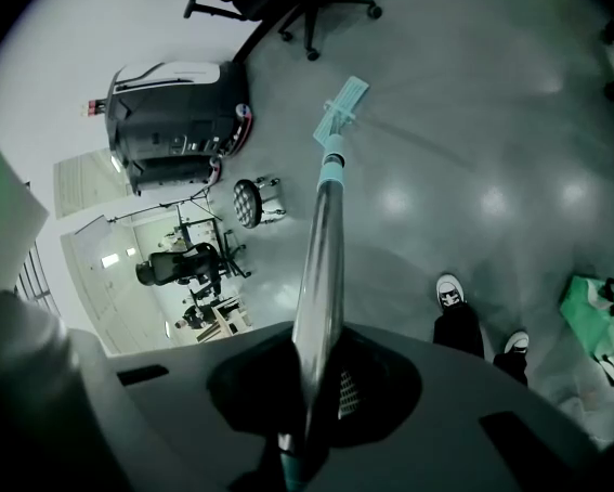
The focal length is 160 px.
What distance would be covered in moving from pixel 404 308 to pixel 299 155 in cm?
103.0

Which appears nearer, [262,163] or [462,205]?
[462,205]

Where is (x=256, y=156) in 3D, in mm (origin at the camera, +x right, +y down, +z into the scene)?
(-416, -707, 1182)

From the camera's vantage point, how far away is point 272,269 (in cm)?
155.7

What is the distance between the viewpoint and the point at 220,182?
1849 mm

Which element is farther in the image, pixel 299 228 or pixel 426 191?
pixel 299 228

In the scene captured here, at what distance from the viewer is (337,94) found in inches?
23.76

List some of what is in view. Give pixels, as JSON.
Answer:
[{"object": "metal handle", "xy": [327, 230]}]

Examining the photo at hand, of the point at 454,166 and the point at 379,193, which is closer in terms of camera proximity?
the point at 454,166

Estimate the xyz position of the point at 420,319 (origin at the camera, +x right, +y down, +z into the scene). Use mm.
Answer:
(570, 381, 686)

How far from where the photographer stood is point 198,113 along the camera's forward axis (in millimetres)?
820

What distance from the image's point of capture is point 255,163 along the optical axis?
3.976ft

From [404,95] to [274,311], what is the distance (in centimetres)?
216.9

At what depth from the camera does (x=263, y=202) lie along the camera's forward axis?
1285mm

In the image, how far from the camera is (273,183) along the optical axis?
41.70 inches

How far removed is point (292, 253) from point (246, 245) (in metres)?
0.83

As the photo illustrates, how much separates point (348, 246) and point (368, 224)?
17.6 centimetres

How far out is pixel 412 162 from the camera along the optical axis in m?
0.51
